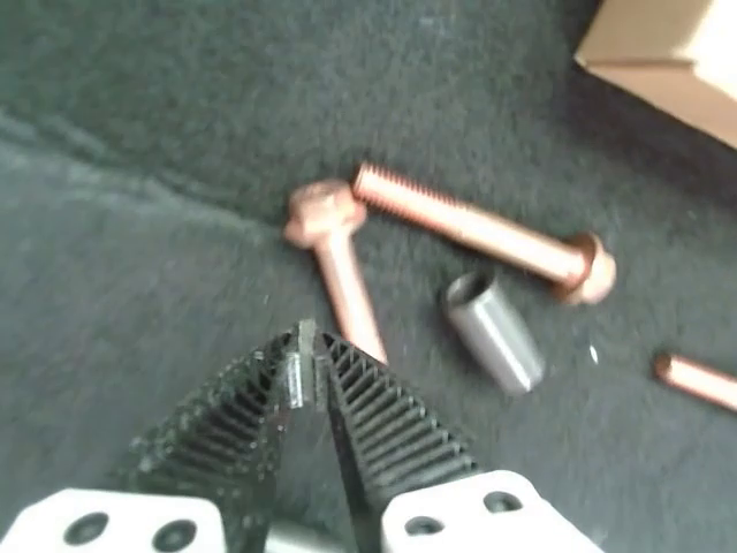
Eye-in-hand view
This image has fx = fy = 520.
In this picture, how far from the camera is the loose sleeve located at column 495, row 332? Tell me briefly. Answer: Depth: 5.0 inches.
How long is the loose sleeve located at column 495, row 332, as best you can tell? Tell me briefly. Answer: It measures roughly 1.4 inches.
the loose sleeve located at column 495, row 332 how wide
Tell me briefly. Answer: Roughly 0.6 inches.
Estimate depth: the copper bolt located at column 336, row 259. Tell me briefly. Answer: Roughly 4.8 inches from the viewpoint.
